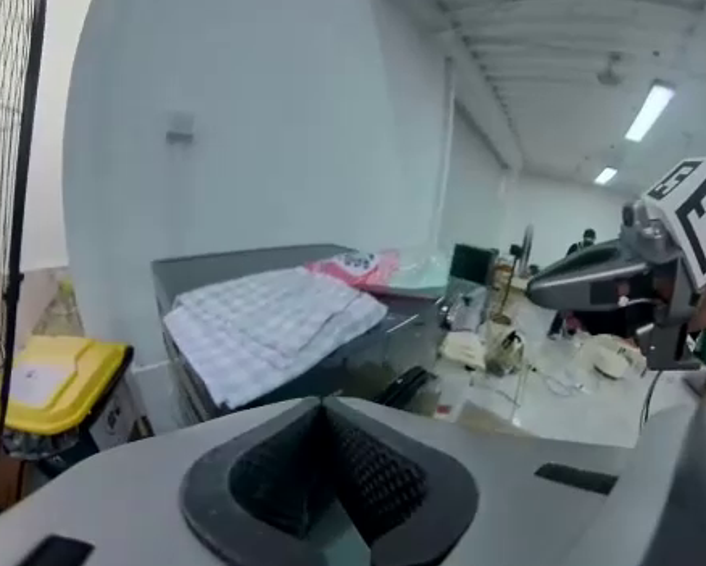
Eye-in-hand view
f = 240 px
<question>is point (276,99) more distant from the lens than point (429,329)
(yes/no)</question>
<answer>Yes</answer>
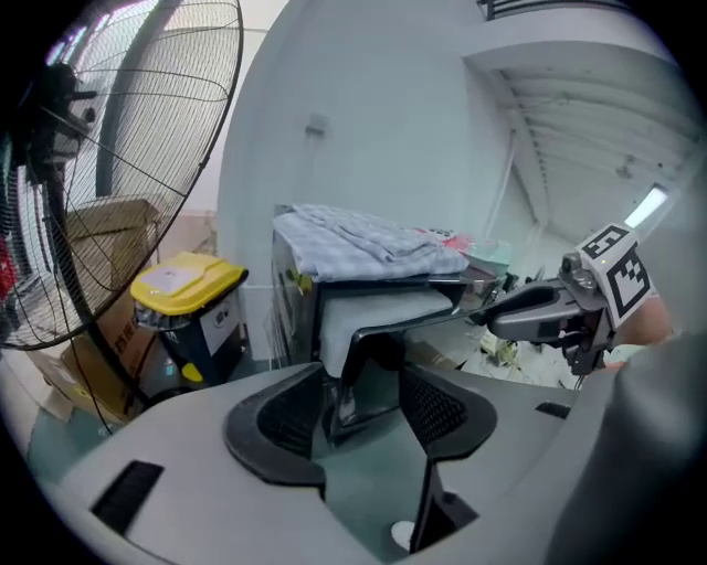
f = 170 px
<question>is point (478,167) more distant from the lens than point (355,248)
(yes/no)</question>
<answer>Yes</answer>
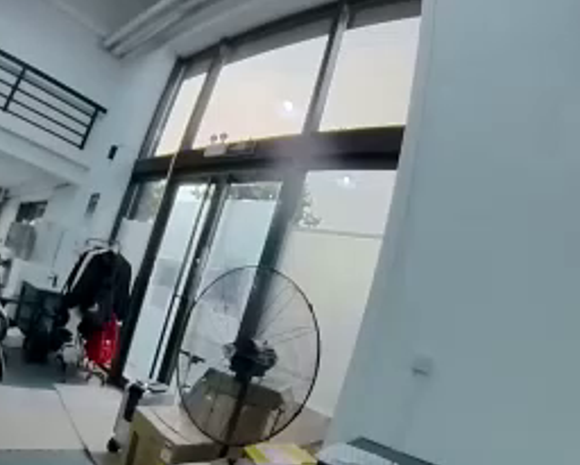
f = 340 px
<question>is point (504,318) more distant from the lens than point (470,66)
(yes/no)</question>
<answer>No</answer>
